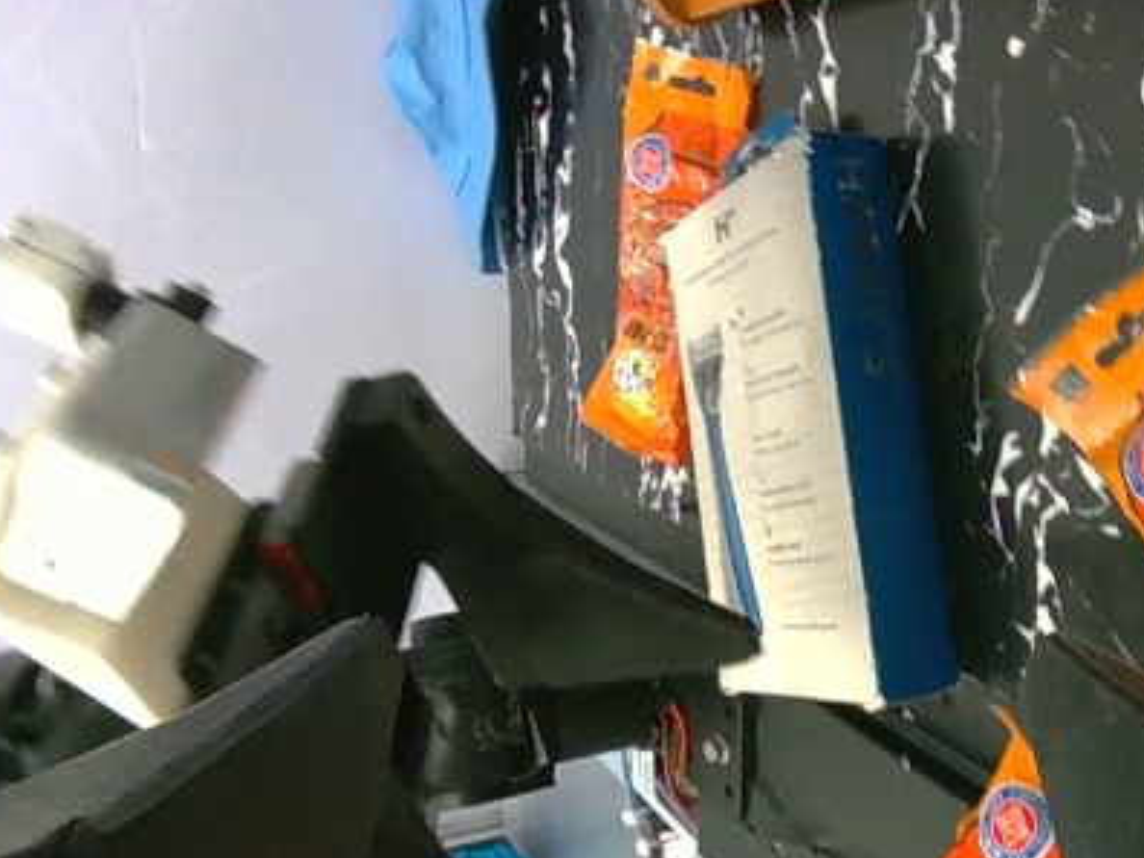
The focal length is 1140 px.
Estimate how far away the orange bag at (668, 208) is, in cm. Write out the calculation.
Physical size ~ 17.8 cm
Opposite edges: (624, 447), (696, 58)
Size in the image = sqrt((696 - 624)**2 + (447 - 58)**2) = 396 px
Distance from the camera = focal length * physical size / size in the image = 1140 * 17.8 / 396 = 51.2 cm
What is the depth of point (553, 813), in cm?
77.7
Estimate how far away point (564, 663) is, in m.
0.315
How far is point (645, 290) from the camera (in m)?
0.516
